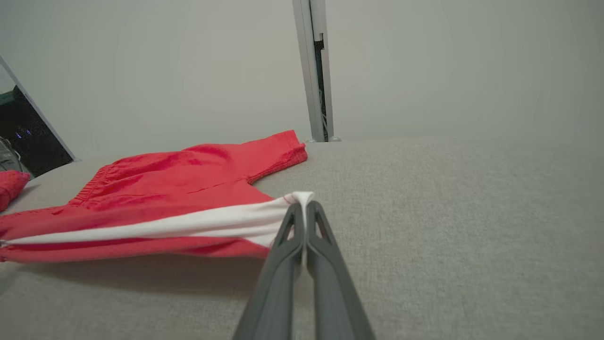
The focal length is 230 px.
### Checking: how far is the spot at pixel (544, 44) from my camera right now?
[a] 78.3cm [b] 46.4cm [c] 223.4cm [d] 132.3cm
b

### Give me the range from the camera to the spot at pixel (138, 112).
[a] 186.5cm [b] 117.0cm [c] 73.5cm
c

### How far is the spot at pixel (143, 112) from me, looking through this camera?
[a] 37.4cm [b] 280.8cm [c] 143.3cm [d] 73.2cm
d

### Is the spot at pixel (371, 106) in excess of 100cm from the lens?
[a] No [b] Yes
a

### Depth reading at the spot at pixel (460, 120)?
[a] 59.4cm [b] 39.6cm
a

